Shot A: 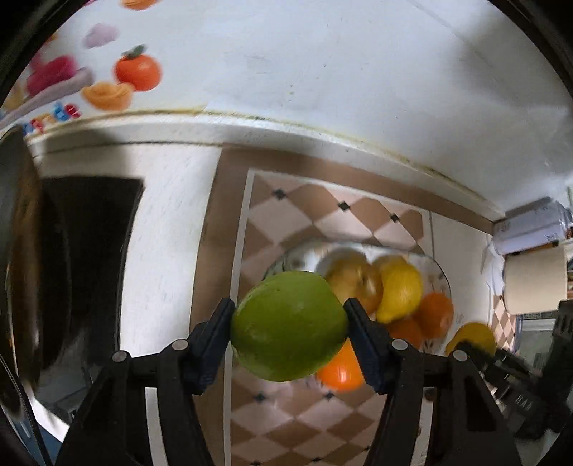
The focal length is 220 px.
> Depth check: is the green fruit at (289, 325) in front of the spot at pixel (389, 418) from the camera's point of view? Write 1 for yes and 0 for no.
0
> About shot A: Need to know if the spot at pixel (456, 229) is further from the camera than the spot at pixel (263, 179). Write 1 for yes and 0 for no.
1
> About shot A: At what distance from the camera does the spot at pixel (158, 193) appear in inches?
About 9.0 inches.
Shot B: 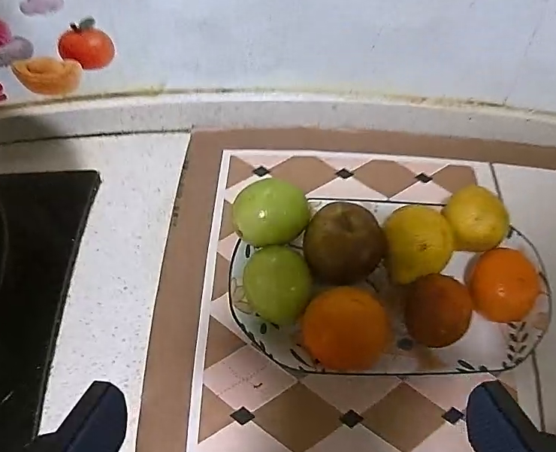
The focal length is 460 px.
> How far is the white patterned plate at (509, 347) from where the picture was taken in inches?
About 13.4 inches.
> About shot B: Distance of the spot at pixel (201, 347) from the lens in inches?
About 14.4 inches.
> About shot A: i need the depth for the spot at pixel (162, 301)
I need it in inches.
About 8.1 inches.
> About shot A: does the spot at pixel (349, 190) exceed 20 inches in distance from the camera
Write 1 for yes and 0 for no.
0
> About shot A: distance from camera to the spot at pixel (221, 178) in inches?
About 9.7 inches.
